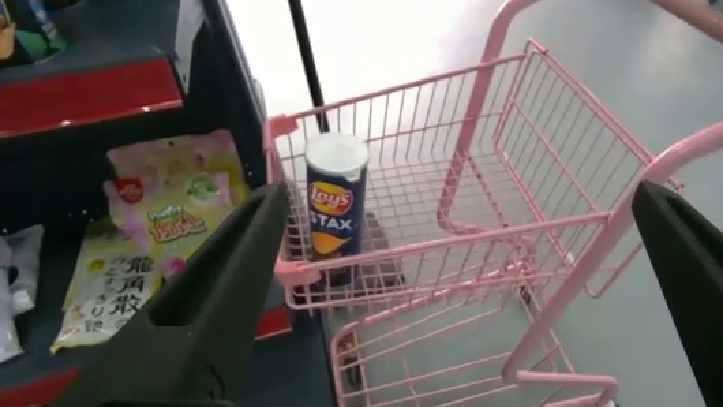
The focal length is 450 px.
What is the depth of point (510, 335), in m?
1.223
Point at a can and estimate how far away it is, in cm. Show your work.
Pixel: (336, 150)
Edge pixels: (307, 196), (364, 196)
Size in the image = 364 - 307 = 57 px
Actual size ≈ 6.2 cm
Distance = focal length × actual size / size in the image = 450 × 6.2 / 57 = 48.9 cm
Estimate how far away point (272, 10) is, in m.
2.456
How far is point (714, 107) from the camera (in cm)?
215.8
